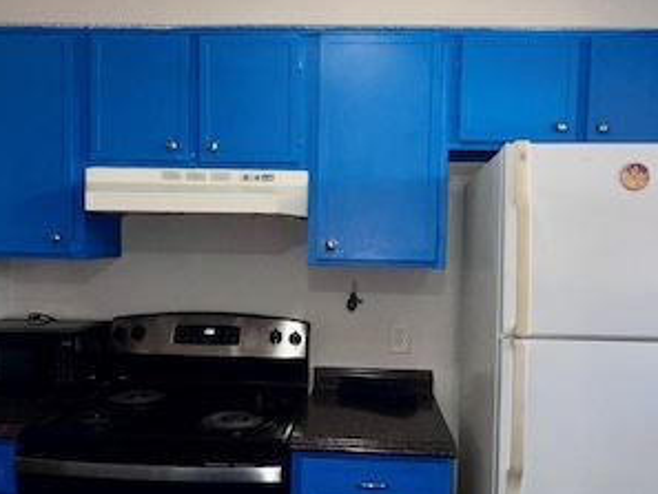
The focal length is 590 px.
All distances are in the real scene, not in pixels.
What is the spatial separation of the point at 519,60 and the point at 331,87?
0.65m

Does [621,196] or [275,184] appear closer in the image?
[621,196]

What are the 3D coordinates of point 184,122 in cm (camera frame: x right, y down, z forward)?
(-50, -43, 213)

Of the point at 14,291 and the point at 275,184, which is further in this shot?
the point at 14,291

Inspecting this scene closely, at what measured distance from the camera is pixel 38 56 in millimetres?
2154

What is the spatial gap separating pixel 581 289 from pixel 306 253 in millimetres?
1070

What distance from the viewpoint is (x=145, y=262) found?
7.93 ft

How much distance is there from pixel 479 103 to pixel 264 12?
800mm

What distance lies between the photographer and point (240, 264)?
7.83 ft

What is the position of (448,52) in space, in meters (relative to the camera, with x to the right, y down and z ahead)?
(0.41, -0.66, 2.06)

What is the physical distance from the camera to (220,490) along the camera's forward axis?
66.1 inches

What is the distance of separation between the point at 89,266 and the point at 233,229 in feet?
2.01

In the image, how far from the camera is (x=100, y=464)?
1.71m

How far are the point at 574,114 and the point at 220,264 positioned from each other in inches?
56.1

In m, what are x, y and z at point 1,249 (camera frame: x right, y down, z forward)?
(-1.17, 0.01, 2.16)

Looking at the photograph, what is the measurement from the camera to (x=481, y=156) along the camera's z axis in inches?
84.3

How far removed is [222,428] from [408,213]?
0.94 metres

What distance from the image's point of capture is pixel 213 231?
94.2 inches

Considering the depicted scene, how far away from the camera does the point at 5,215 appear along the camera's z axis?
7.10 ft

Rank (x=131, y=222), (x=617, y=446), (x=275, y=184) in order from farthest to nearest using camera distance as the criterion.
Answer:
(x=131, y=222) → (x=275, y=184) → (x=617, y=446)

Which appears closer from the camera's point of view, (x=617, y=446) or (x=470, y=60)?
(x=617, y=446)

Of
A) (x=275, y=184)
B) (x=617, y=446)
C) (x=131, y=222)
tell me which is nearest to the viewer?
(x=617, y=446)

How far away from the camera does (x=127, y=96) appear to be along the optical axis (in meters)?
2.13
